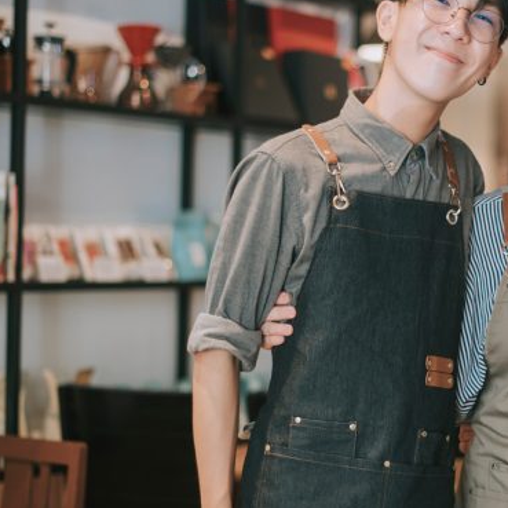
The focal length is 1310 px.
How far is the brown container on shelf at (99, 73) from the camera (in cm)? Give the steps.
Edge pixels: (99, 45), (99, 102)
Actual span ≈ 19.4 cm
Apparent span = 102 - 45 = 57 px
Depth = focal length · actual span / apparent span = 1310 · 19.4 / 57 = 445.9 cm
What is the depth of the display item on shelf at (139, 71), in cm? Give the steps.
Edge pixels: (139, 23), (139, 109)
Actual span ≈ 30.0 cm
Apparent span = 109 - 23 = 86 px
Depth = focal length · actual span / apparent span = 1310 · 30.0 / 86 = 457.0 cm
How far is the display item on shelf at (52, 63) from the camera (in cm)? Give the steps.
Edge pixels: (48, 21), (52, 96)
Actual span ≈ 24.2 cm
Apparent span = √((52 - 48)² + (96 - 21)²) = 75 px
Depth = focal length · actual span / apparent span = 1310 · 24.2 / 75 = 422.7 cm
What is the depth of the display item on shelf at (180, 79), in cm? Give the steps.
Edge pixels: (180, 45), (180, 113)
Actual span ≈ 24.6 cm
Apparent span = 113 - 45 = 68 px
Depth = focal length · actual span / apparent span = 1310 · 24.6 / 68 = 473.9 cm
